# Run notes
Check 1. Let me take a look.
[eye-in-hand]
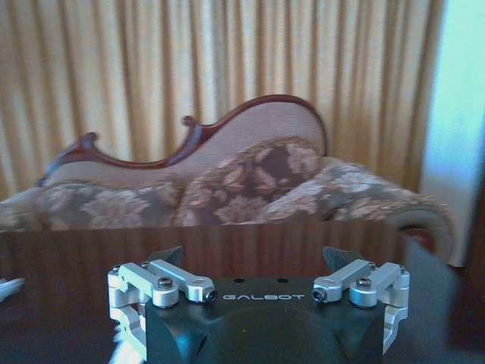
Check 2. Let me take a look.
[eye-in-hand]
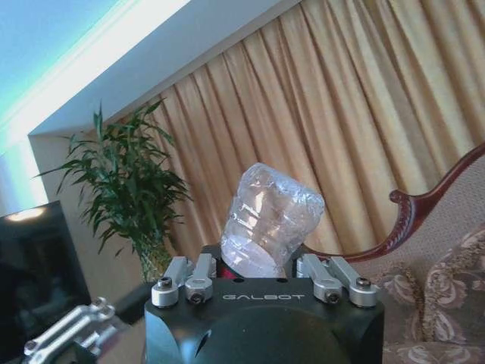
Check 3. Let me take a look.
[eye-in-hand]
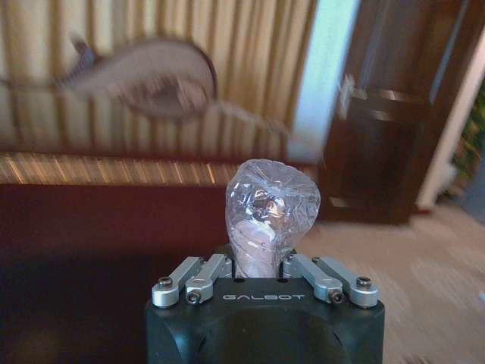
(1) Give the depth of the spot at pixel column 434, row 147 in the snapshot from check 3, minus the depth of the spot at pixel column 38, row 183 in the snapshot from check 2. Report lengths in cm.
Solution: -32 centimeters
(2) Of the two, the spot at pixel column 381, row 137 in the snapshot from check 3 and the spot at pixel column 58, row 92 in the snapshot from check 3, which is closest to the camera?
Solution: The spot at pixel column 58, row 92 in the snapshot from check 3
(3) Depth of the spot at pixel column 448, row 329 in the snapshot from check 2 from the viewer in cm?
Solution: 111 centimeters
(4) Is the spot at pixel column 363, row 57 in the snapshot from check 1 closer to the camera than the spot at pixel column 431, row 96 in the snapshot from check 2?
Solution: No
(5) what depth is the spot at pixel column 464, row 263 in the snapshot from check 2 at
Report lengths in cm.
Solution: 112 centimeters
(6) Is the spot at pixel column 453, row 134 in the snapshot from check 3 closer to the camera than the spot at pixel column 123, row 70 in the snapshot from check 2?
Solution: No
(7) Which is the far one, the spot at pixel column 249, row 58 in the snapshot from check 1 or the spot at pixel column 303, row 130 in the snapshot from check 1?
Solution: The spot at pixel column 249, row 58 in the snapshot from check 1
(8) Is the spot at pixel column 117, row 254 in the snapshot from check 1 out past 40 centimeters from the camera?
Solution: Yes
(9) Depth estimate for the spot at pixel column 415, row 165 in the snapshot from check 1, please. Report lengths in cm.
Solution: 242 centimeters
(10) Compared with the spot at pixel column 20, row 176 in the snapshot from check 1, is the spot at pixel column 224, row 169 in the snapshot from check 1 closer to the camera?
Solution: Yes
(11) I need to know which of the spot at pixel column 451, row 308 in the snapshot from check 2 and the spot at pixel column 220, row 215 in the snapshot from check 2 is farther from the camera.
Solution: The spot at pixel column 220, row 215 in the snapshot from check 2
